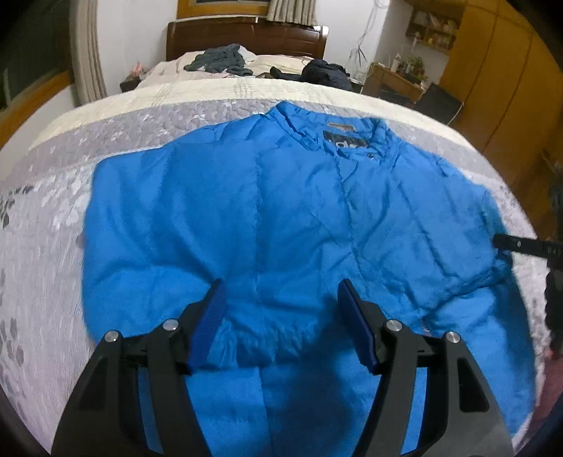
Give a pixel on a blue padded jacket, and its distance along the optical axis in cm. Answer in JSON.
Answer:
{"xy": [282, 211], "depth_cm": 14.4}

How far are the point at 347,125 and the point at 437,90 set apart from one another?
186.8 centimetres

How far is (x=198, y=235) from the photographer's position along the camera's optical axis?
12.4cm

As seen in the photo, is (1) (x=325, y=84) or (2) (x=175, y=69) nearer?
(1) (x=325, y=84)

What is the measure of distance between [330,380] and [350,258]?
83 millimetres

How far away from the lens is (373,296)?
0.442 ft

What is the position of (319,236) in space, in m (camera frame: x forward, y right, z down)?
(0.145, 0.024, 0.003)

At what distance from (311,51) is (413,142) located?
2412 mm

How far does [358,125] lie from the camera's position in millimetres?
288

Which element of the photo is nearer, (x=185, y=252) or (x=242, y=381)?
(x=242, y=381)

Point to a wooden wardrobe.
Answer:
[510, 70]

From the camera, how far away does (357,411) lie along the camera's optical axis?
8.4 cm

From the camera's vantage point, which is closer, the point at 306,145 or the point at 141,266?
the point at 141,266

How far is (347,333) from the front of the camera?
115 millimetres

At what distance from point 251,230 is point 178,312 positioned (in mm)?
67

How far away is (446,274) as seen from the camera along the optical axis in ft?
0.481

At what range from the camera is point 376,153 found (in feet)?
0.818

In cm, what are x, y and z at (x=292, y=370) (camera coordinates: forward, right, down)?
(10.1, 0.5, 7.6)

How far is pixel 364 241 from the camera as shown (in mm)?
155
